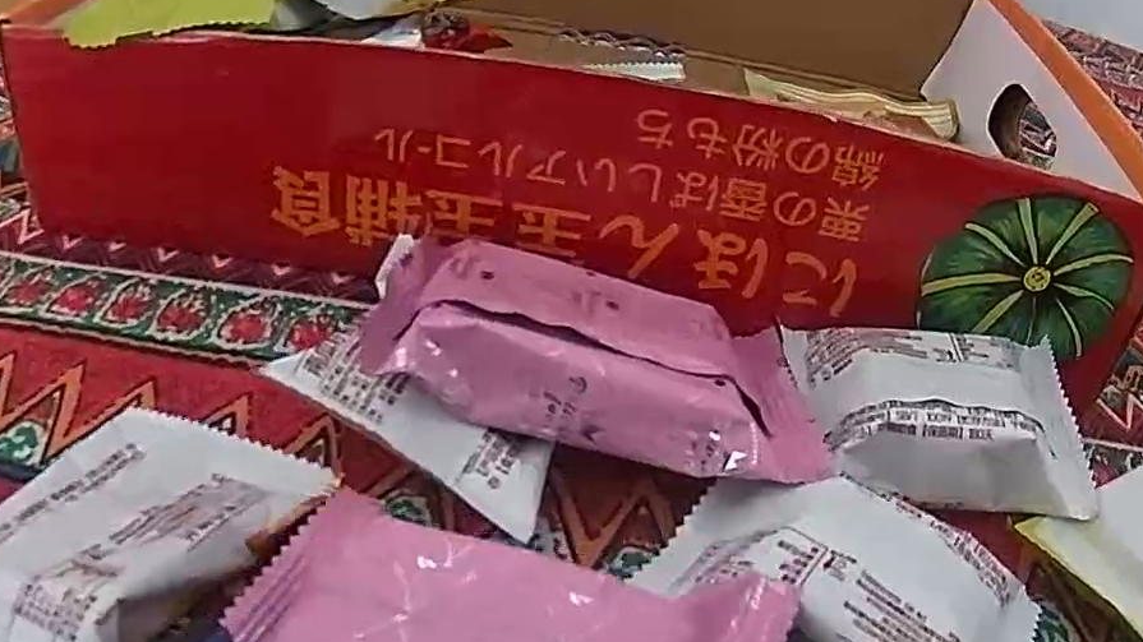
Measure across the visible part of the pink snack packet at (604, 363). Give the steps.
Actual span ≈ 9.1 cm
Edges: (375, 306), (809, 414)
Span in the image = √((809 − 375)² + (414 − 306)²) = 447 px
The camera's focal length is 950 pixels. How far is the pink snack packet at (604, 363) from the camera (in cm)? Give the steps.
Depth = focal length × actual span / span in the image = 950 × 9.1 / 447 = 19.3 cm
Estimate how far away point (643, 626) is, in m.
0.125
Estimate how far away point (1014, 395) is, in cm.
19.2
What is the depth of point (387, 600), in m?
0.133
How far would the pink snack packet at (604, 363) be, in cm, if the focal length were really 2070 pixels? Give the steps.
Depth = focal length × actual span / span in the image = 2070 × 9.1 / 447 = 42.1 cm
